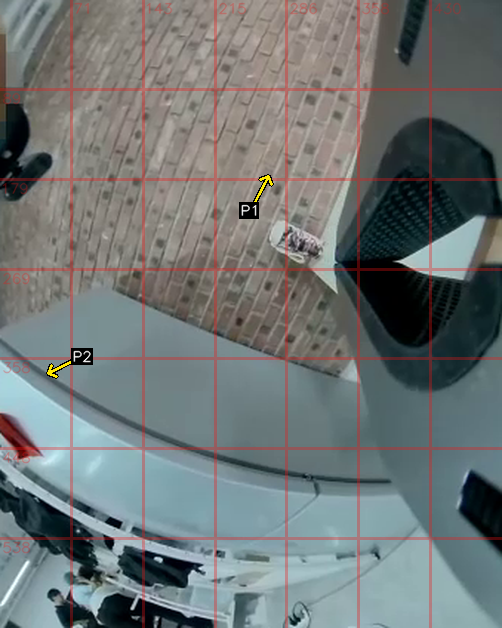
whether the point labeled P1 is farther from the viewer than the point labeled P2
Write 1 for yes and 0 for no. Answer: 1
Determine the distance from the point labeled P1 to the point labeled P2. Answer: 86 cm
